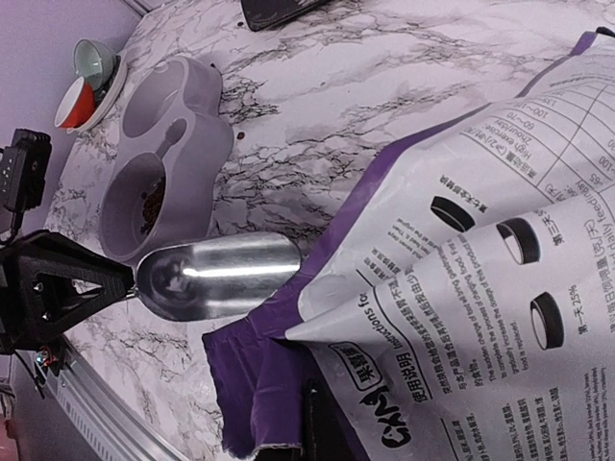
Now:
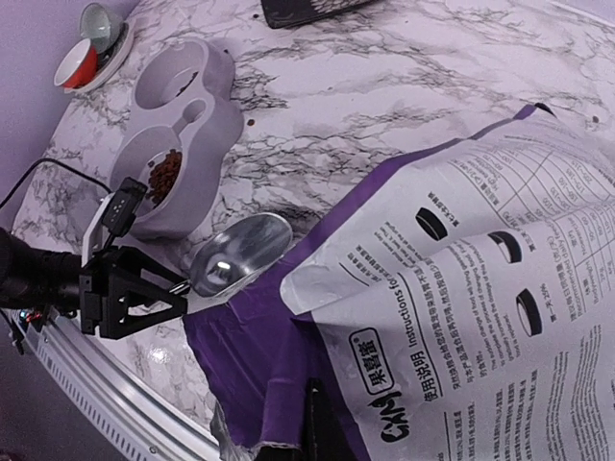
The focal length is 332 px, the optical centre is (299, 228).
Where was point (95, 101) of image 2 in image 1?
[95, 137]
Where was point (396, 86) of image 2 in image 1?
[397, 68]
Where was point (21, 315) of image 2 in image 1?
[38, 360]
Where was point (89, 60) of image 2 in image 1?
[85, 97]
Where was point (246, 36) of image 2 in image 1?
[232, 46]
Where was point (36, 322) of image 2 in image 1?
[54, 366]
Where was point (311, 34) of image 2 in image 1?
[298, 30]
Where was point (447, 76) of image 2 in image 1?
[454, 46]
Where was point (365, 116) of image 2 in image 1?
[365, 107]
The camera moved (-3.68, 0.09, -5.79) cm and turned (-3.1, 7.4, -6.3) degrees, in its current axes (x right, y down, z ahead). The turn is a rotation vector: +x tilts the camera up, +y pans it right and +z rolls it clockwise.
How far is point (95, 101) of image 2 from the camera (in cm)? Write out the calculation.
Match in image 1: (95, 137)
Lens distortion: too large to triangulate
Estimated depth ≈ 53.9 cm
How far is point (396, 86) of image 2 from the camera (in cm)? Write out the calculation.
Match in image 1: (397, 68)
Lens distortion: too large to triangulate
Estimated depth ≈ 35.1 cm
